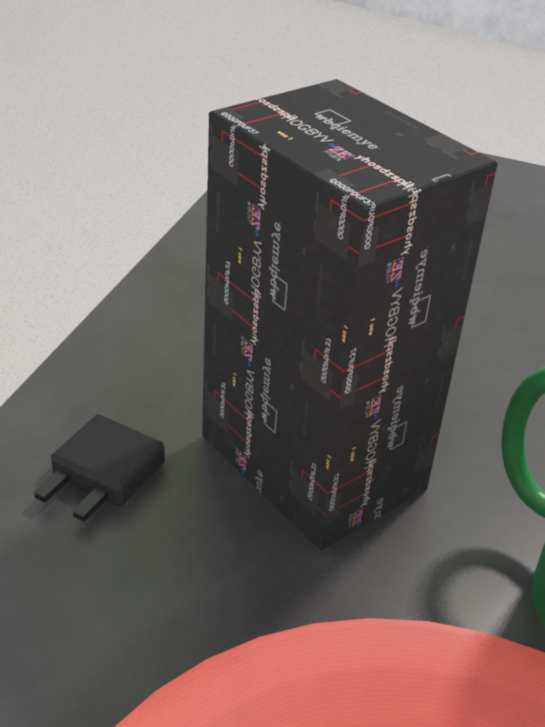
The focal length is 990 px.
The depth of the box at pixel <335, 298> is 37.0 cm.
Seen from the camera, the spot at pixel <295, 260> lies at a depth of 38.2 cm.
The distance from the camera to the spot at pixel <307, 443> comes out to 42.1 cm.
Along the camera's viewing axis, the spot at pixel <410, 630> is 39.0 cm out.
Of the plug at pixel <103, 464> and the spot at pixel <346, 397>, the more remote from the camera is the plug at pixel <103, 464>.
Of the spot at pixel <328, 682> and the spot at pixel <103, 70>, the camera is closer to the spot at pixel <328, 682>.
